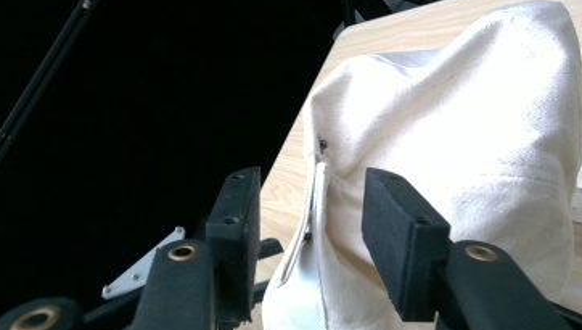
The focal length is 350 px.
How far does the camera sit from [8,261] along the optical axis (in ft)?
3.104

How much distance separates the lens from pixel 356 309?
145mm

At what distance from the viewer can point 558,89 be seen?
0.493ft

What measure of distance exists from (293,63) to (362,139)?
50.32 inches

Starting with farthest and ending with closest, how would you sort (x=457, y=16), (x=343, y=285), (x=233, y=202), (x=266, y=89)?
(x=266, y=89), (x=457, y=16), (x=343, y=285), (x=233, y=202)

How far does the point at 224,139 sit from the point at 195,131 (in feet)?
0.370

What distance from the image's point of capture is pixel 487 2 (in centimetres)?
44.7

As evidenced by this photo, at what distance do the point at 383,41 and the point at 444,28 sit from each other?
0.105 m

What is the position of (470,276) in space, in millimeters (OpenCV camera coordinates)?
(34, 21, 67)

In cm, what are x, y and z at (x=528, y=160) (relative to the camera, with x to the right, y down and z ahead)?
(9.9, -0.2, 14.8)

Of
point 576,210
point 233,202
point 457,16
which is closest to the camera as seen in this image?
point 233,202

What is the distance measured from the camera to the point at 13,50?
89.1 centimetres

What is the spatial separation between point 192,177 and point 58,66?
0.513 meters

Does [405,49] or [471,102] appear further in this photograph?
[405,49]

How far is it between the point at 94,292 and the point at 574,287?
1232 millimetres

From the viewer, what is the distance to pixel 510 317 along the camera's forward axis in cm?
5.5

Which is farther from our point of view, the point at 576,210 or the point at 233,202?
the point at 576,210

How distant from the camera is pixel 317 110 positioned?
184 mm

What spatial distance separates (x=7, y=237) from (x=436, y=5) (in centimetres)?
116.7

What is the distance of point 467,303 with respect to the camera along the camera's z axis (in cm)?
6.2

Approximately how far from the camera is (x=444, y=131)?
17.1cm

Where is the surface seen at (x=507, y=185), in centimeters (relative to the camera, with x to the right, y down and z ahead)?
(8.6, 0.8, 14.1)

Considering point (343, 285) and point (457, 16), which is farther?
point (457, 16)
